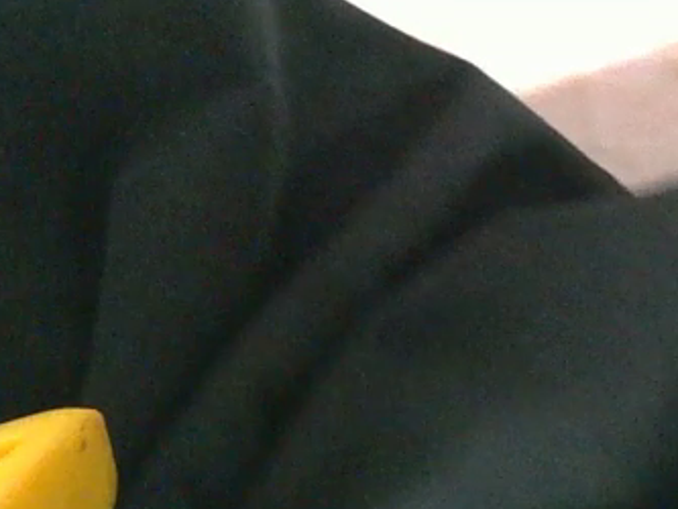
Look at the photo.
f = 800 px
(1) How far ahead of the fingertips is the dark cloth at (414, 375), measured along the gripper's pointing direction? [mm] Number only.
Solution: 26
